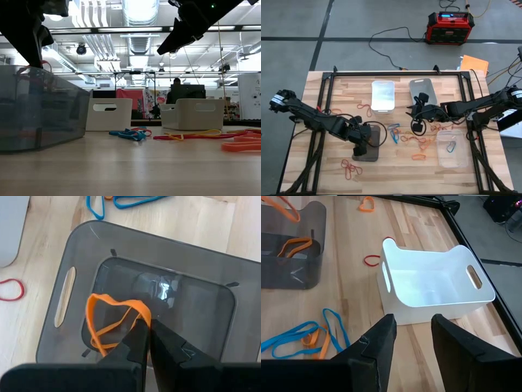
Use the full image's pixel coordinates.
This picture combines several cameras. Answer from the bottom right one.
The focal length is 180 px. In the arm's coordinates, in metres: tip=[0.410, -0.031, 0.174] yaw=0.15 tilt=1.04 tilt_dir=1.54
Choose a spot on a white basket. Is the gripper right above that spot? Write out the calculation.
White basket: at (435, 288)
Spot straight below the gripper: (369, 381)
Error right in the picture ≈ 0.123 m
Error up in the picture ≈ 0.191 m
Picture right, in the arm's axes = (cos(yaw), sin(yaw)) = (cos(0.15), sin(0.15)) = (0.989, 0.149)
Picture up, in the arm's axes = (-sin(yaw), cos(yaw)) = (-0.149, 0.989)
Move = error right × picture right + error up × picture up = 0.123 × (0.989, 0.149) + 0.191 × (-0.149, 0.989) = (0.093, 0.207) m
New position = tip + move = (0.410, -0.031) + (0.093, 0.207) = (0.503, 0.176) m
Distance to move = √(0.093² + 0.207²) = 0.227 m
Lined up (within 0.02 m)? 0.227 ≥ 0.02, so no
